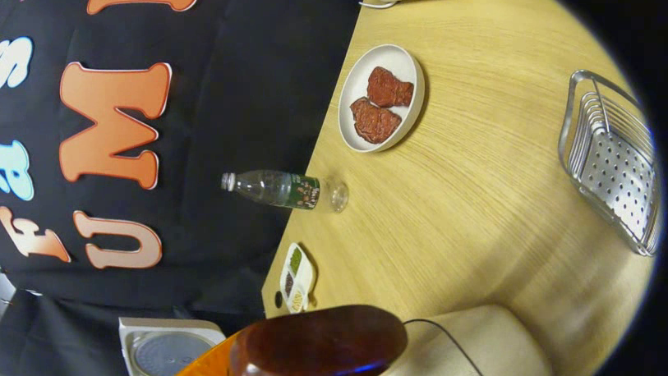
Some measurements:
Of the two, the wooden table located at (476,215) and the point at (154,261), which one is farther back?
The point at (154,261) is more distant.
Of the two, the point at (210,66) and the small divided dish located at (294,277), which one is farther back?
The small divided dish located at (294,277) is more distant.
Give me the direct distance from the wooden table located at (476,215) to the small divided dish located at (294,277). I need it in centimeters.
49.5 cm or so.
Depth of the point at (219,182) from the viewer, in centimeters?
69.2 cm from the camera.
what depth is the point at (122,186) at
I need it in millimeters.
Looks like 575 mm.
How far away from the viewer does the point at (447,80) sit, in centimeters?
It's 30.3 cm away.
